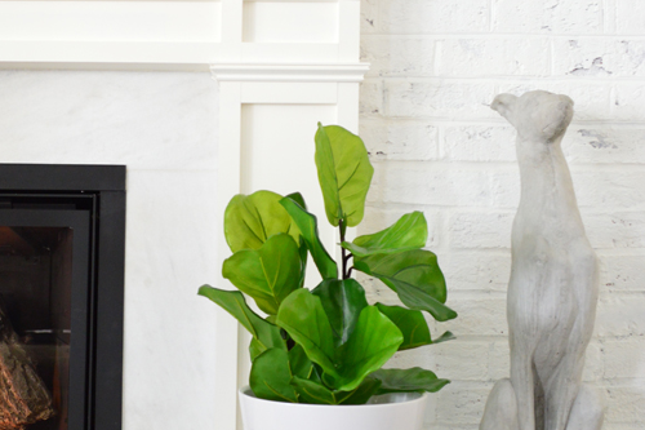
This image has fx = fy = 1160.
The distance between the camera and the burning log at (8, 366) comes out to 1.78 meters.
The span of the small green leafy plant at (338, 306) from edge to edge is 0.35 meters.
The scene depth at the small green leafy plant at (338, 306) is 1.46 meters.
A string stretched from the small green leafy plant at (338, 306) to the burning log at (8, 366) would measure 0.59 meters.
